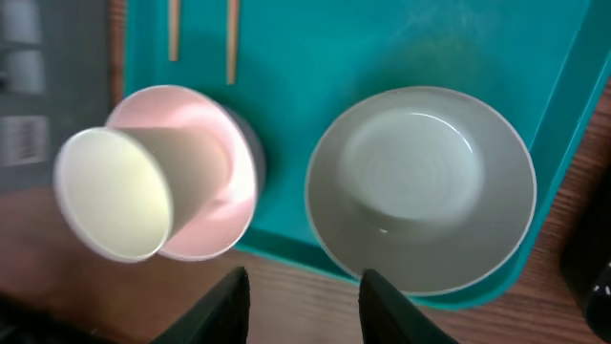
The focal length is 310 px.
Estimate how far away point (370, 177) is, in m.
0.22
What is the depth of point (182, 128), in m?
0.21
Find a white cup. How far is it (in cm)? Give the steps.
Location: (135, 213)
Opposite edges: (140, 260), (142, 128)
Span in pixels = √((142 − 140)² + (260 − 128)²) = 132 px
Physical span ≈ 7.2 cm
Distance = focal length × physical span / span in pixels = 310 × 7.2 / 132 = 16.9 cm
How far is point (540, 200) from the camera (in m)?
0.18
